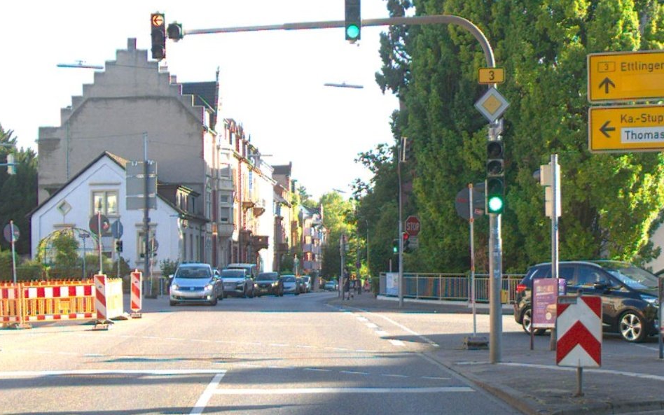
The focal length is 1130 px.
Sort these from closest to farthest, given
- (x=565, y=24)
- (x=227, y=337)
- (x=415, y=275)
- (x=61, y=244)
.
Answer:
(x=227, y=337)
(x=565, y=24)
(x=415, y=275)
(x=61, y=244)

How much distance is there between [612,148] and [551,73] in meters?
24.7

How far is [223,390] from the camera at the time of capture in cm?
1437

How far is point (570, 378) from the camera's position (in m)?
14.8

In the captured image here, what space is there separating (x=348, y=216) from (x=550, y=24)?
3533 cm

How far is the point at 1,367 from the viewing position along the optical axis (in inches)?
716

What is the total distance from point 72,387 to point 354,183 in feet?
213

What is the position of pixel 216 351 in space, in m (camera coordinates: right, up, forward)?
(-2.13, -2.56, 20.94)

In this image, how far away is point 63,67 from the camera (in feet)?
133

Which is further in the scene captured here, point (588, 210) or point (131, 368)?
point (588, 210)

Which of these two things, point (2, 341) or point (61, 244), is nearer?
point (2, 341)

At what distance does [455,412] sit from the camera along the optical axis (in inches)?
477

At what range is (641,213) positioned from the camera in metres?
42.4

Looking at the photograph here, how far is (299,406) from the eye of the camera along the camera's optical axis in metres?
12.8

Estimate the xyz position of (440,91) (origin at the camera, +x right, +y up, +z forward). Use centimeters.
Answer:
(445, 456, 4663)

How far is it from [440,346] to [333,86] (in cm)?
2327

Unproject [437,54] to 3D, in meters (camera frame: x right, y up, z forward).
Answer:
(4.41, 6.12, 47.65)

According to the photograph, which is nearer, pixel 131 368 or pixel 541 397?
pixel 541 397

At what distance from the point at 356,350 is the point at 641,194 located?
23612mm

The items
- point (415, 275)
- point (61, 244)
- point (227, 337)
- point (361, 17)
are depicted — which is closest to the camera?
point (361, 17)

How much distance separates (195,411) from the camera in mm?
12380

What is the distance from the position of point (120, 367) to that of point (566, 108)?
33.6m

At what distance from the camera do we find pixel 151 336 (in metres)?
25.1
